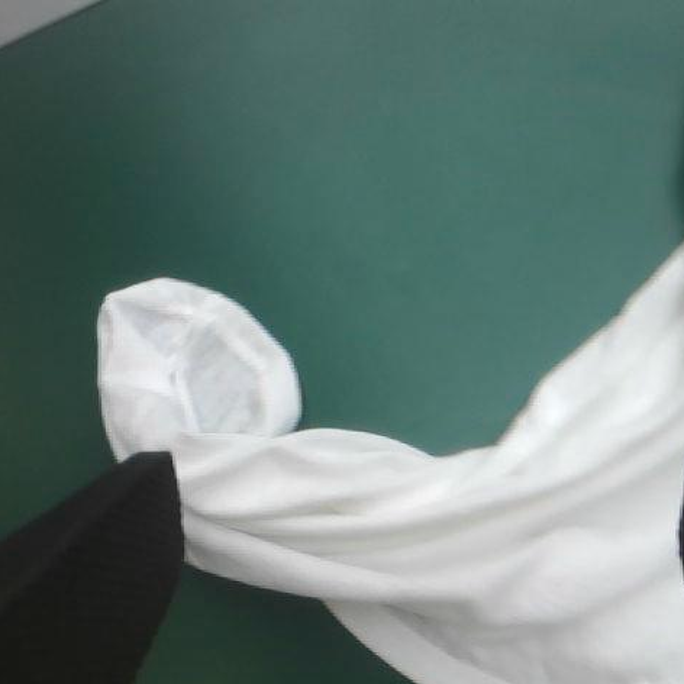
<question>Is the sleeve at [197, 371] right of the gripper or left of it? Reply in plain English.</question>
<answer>I'd say left.</answer>
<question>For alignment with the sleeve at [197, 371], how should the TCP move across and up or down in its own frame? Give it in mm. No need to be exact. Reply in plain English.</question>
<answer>It's 114 mm left and 80 mm down.</answer>
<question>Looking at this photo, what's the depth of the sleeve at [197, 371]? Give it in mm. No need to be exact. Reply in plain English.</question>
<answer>Approximately 353 mm.</answer>
